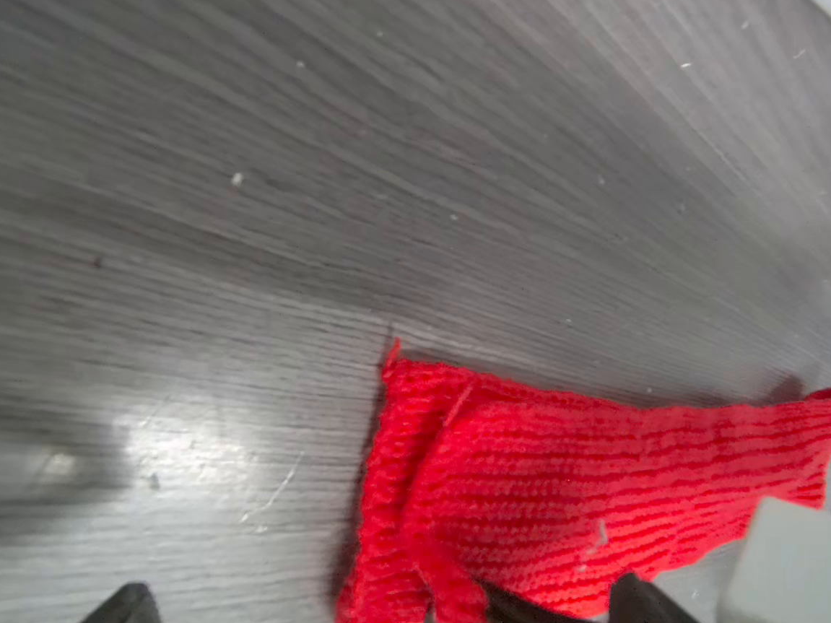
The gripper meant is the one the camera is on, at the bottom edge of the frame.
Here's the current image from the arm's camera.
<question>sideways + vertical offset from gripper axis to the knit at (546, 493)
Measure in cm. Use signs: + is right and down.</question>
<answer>6.3, 3.9</answer>
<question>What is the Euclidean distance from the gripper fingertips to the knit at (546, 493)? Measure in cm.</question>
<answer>10.4</answer>
